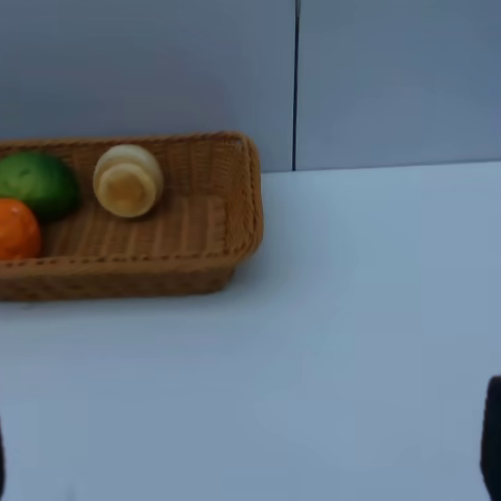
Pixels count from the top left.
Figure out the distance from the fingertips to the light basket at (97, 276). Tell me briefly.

41.1 centimetres from the fingertips.

